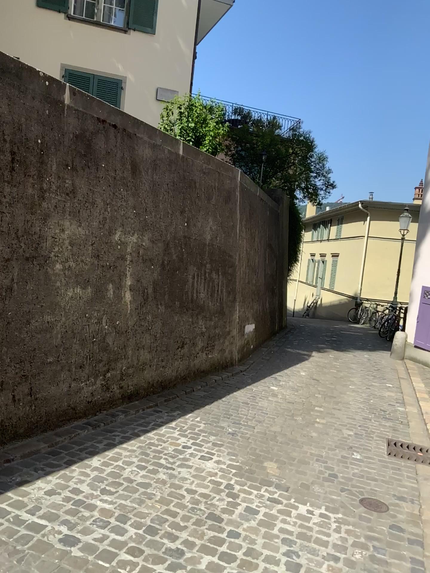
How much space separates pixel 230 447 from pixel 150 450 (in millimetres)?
640

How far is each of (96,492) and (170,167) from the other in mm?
3303

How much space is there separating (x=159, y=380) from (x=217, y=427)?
0.98 meters

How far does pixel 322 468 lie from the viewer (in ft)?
11.6

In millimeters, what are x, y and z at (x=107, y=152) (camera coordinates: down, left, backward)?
(-1113, 909, -4012)

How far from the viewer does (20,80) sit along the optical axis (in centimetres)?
312

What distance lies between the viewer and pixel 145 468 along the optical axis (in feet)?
10.3

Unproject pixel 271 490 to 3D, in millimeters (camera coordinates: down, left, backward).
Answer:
(1320, -354, -3072)

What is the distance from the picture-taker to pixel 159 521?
8.25ft

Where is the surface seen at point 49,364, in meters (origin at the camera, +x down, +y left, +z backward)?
(0.58, 1.21, -3.47)

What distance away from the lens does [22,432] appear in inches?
130

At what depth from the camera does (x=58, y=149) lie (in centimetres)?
349

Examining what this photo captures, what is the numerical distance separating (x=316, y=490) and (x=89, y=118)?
3.20 meters

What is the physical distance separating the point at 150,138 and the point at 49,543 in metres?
3.62

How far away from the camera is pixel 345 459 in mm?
3732

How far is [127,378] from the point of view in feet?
14.4

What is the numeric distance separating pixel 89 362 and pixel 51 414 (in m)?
0.53

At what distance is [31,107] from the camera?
3.23 meters
